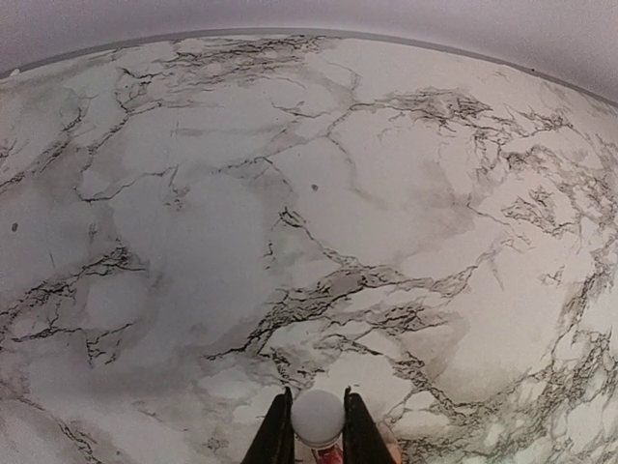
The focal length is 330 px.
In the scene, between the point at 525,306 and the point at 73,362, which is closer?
the point at 73,362

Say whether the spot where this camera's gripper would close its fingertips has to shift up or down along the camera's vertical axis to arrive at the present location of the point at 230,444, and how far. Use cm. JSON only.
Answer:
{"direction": "down", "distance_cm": 4.2}

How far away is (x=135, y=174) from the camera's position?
0.157 meters

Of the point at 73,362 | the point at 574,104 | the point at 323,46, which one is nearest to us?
the point at 73,362

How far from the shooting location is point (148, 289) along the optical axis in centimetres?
14.2

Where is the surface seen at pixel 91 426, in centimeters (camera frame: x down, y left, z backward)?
(9.1, 10.8, -11.4)

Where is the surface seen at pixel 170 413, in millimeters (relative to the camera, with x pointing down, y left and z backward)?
(81, 67, -126)

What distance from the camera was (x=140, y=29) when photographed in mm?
196

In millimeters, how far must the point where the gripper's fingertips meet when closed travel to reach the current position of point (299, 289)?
71

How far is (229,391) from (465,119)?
9.50 inches

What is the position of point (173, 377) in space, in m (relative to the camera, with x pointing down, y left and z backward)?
(0.064, 0.066, -0.132)

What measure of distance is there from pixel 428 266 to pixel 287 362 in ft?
0.304

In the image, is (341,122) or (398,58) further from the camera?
(398,58)

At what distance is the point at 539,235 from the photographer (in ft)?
0.669

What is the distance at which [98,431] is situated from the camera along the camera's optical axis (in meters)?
0.114

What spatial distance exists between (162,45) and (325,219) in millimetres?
173

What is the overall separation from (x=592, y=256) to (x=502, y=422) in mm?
171

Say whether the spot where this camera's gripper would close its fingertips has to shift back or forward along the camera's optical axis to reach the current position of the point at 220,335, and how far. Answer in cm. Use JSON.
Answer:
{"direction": "forward", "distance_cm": 5.0}

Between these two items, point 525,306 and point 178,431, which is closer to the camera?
point 178,431

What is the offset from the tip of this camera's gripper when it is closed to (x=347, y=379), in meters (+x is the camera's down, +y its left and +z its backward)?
(0.015, -0.015, -0.055)

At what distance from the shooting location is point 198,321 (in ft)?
0.469

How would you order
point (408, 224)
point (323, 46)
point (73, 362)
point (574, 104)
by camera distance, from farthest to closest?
point (574, 104) > point (323, 46) > point (408, 224) > point (73, 362)

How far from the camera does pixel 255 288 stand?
0.503 feet

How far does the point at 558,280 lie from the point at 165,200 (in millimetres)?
268

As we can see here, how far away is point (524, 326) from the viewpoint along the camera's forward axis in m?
0.178

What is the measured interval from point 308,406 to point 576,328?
231 millimetres

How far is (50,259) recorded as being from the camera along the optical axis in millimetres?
133
